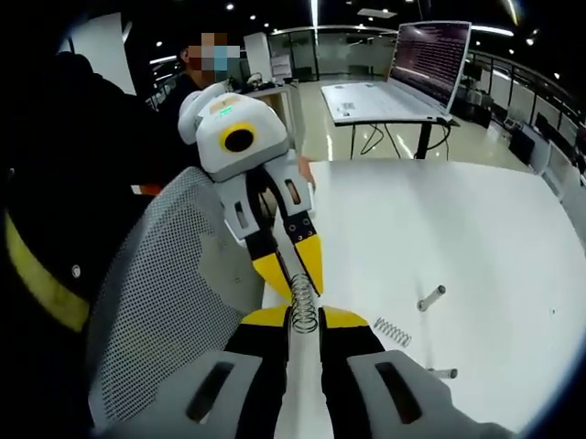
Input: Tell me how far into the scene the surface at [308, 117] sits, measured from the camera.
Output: 3.113m
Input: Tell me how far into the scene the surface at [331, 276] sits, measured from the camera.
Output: 0.262m
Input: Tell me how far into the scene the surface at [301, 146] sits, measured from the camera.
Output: 2.305m
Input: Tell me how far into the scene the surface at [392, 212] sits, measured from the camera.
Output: 0.323m
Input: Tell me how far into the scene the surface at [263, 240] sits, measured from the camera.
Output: 0.162m
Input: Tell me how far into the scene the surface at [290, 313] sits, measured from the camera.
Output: 0.112m
